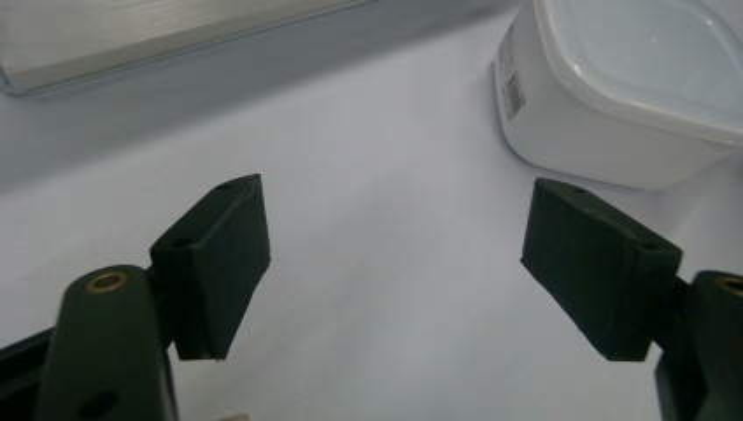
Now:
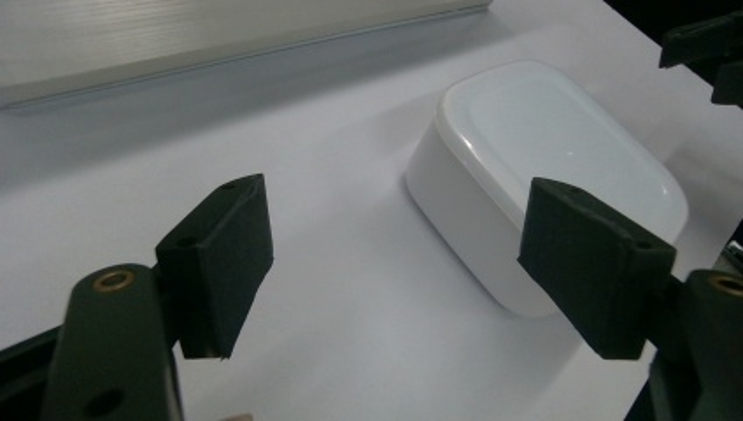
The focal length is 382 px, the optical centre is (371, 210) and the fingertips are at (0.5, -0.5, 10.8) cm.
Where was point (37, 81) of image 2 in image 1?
[54, 64]
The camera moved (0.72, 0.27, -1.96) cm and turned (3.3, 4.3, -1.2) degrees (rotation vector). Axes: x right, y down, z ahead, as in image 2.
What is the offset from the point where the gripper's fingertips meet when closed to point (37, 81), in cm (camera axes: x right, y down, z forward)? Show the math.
In image 1: (54, 64)
Lens distortion: small
Corrected for the turn = (54, 64) rotated by (-3.3, -4.3, 1.2) degrees = (13, 73)
Parallax in x = 13 - 37 = -24 px
Pixels from centre = 13 - 371 = -358 px
Depth = (focal length * move right - pixels from centre * move ahead) / parallax = (382 * 0.72 - (-358) * (-1.96)) / (-24) = (275.04 - 701.68) / (-24) = -426.64 / (-24) = 17.8 cm
Right of the camera ~ -15.7 cm
Down from the camera ~ -6.1 cm
From the fingertips = (right, down, depth) - fingertips = (-15.7, -6.1, 17.8) - (0.5, -0.5, 10.8) = (-16.2, -5.6, 7.0) cm
Between the fingers? no
